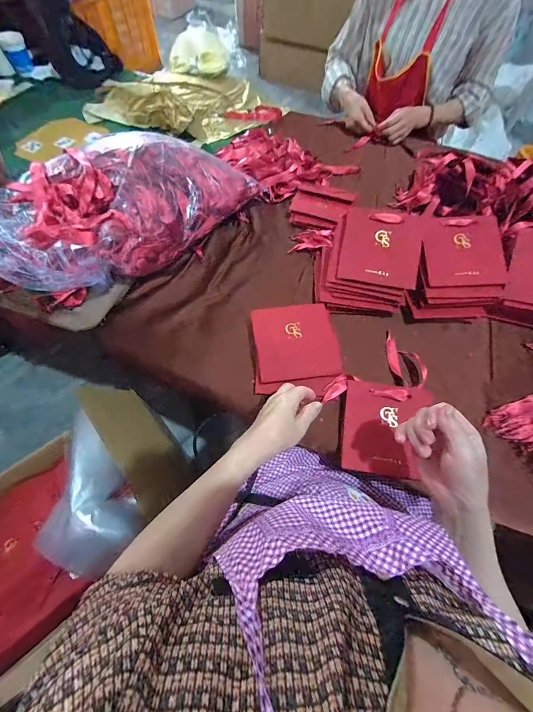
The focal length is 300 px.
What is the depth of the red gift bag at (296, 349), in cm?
52.4
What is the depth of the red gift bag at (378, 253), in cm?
55.2
